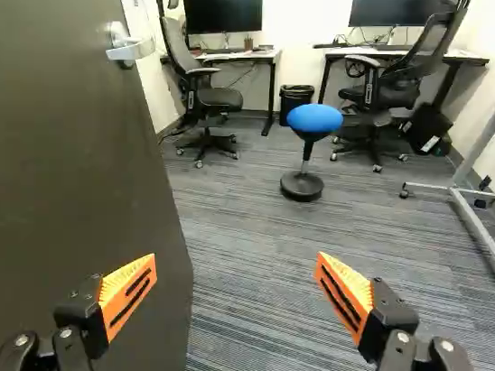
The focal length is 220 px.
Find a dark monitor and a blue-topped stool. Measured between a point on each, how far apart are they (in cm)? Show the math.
Dark monitor: pixel (227, 8), depth ≈ 211.1 cm
Blue-topped stool: pixel (313, 121), depth ≈ 121.8 cm
Gap in the image plane ≈ 158.8 cm
Depth gap = 211.1 - 121.8 = 89.3 cm
Distance = sqrt(gap in the image plane^2 + depth gap^2) = sqrt(158.8^2 + 89.3^2) = 182.2 cm
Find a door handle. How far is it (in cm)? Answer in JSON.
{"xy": [128, 49], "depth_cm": 36.4}
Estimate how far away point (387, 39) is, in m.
1.967
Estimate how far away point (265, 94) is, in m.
2.694
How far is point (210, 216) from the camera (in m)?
1.509
